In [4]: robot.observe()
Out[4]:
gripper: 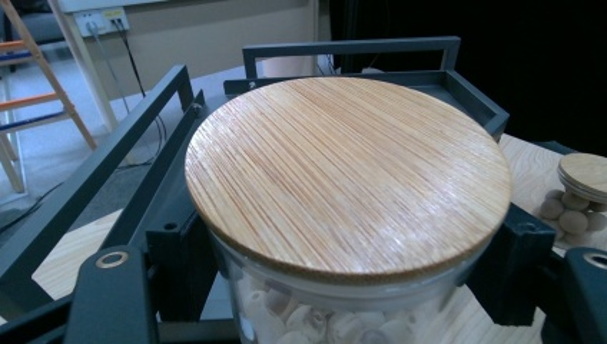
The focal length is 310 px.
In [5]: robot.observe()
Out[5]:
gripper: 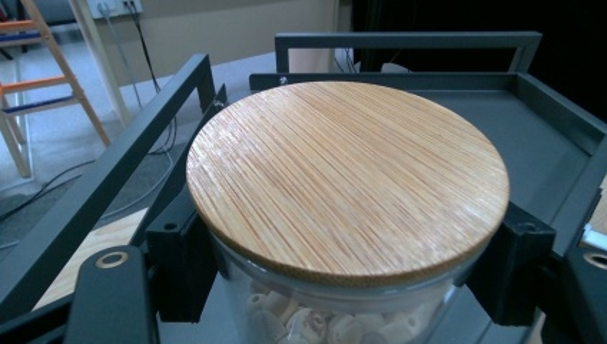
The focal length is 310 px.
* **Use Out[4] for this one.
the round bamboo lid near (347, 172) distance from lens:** 7 centimeters.
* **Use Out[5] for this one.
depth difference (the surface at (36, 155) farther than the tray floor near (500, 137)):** 126 centimeters.
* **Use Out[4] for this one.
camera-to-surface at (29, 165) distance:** 157 centimeters.
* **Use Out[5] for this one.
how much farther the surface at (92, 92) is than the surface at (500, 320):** 199 centimeters.
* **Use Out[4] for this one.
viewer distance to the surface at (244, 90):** 36 centimeters.
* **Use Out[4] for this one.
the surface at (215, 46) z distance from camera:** 151 centimeters.
